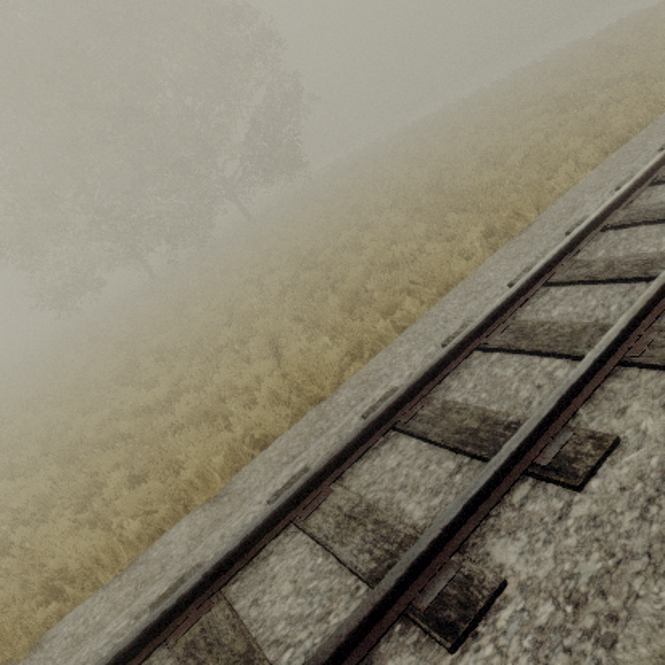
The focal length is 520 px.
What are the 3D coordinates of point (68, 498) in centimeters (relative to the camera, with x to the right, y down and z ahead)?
(-407, 264, 834)

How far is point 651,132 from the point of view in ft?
29.3

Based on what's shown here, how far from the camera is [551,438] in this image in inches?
132

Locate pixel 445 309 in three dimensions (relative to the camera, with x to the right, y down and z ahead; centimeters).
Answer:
(153, -27, 683)

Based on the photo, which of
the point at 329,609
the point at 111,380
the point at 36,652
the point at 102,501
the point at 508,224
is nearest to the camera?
the point at 329,609

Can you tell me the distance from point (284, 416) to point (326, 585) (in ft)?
11.7

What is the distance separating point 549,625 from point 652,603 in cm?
53

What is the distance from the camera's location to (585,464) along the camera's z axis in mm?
3019

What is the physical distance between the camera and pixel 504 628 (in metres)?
2.44

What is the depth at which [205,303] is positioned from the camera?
707 inches

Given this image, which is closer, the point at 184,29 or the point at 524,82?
the point at 524,82

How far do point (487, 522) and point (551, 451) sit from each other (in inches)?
25.9

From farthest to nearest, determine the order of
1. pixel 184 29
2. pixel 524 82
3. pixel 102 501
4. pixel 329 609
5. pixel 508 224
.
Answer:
pixel 184 29, pixel 524 82, pixel 508 224, pixel 102 501, pixel 329 609

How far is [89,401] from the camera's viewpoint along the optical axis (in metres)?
13.7

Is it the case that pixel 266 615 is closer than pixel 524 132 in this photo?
Yes

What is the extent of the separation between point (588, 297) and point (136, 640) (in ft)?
15.9

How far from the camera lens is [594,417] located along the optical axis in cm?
341

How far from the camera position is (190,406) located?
902cm

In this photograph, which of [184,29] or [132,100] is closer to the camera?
[132,100]

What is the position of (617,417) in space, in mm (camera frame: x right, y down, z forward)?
(1962, 590, 3291)

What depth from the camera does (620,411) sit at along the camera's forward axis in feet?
10.9

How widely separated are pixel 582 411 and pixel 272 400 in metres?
4.86
